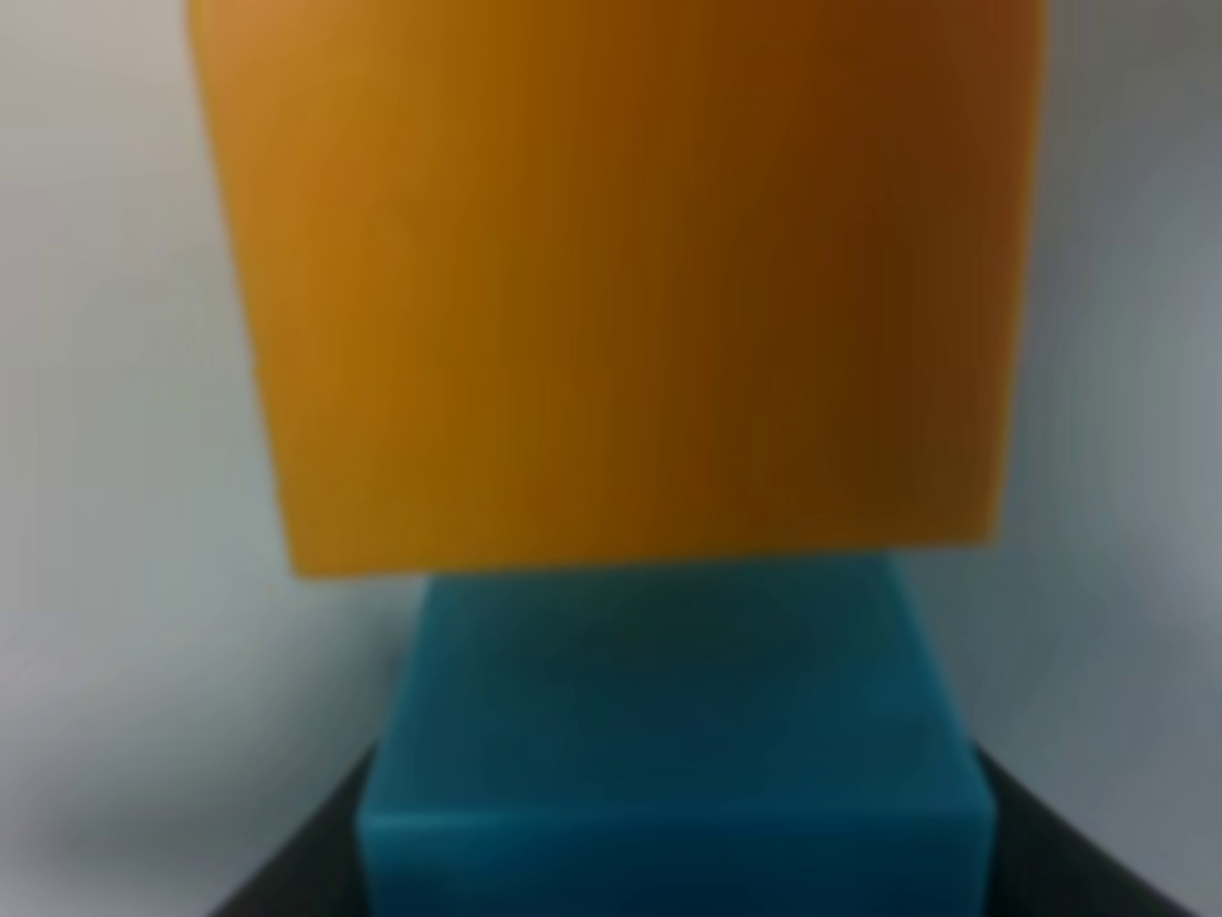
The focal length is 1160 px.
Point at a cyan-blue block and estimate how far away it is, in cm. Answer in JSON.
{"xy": [676, 740], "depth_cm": 10.2}
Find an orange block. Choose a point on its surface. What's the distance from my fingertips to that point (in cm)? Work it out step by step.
Where the fingertips would meet: at (639, 749), depth ≈ 12.0 cm
Orange block: at (617, 277), depth ≈ 8.4 cm
Forward = object depth − fingertip depth = 8.4 − 12.0 = -3.6 cm
Right of the fingertips ≈ -0.2 cm
Down from the fingertips ≈ -4.3 cm
Straight-line distance = √(forward² + right² + down²) = √((-3.6)² + (-0.2)² + (-4.3)²) = 5.6 cm
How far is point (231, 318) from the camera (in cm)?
11.5
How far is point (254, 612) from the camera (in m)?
0.132
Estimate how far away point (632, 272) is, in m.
0.084
